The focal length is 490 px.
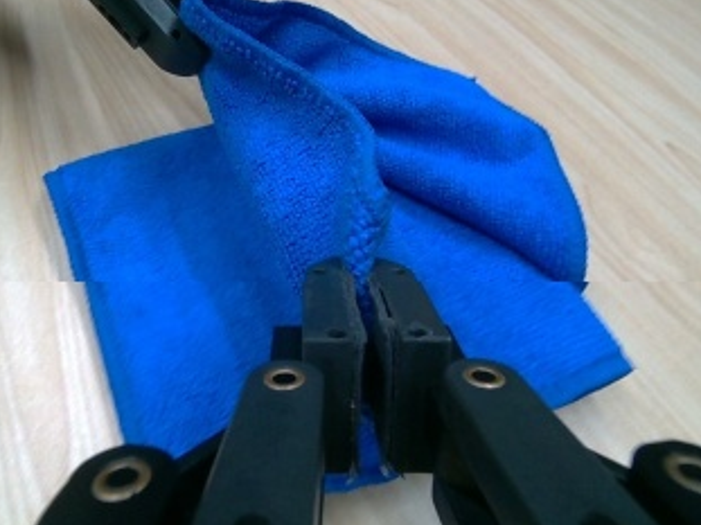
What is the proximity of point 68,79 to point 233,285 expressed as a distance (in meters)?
0.144

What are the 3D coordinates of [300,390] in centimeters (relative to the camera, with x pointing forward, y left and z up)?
(6.5, 0.7, -1.7)

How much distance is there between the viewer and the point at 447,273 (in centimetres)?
16.8

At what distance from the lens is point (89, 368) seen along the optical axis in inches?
5.89

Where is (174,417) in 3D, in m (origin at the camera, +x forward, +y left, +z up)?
(0.134, 0.049, -0.044)

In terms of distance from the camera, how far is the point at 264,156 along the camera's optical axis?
14.2 centimetres

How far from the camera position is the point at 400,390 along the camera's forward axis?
0.077m

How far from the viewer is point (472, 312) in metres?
0.160

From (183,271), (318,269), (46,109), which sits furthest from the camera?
(46,109)

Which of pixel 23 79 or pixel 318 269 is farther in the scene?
pixel 23 79

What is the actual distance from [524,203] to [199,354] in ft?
0.392

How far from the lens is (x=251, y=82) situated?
15.6 centimetres

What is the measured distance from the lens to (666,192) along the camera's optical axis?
0.764ft

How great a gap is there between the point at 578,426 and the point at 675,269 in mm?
88

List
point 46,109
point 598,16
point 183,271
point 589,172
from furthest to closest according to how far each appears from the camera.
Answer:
point 598,16 → point 589,172 → point 46,109 → point 183,271

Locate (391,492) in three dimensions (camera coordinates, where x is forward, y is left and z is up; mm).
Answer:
(143, -12, -67)

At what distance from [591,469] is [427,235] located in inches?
5.03

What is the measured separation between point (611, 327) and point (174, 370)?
0.155 m

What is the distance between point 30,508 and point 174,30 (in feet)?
0.479

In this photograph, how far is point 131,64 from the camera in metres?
0.235

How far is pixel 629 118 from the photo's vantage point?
0.262 m

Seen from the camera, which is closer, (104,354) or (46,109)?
(104,354)

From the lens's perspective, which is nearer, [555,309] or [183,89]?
[555,309]
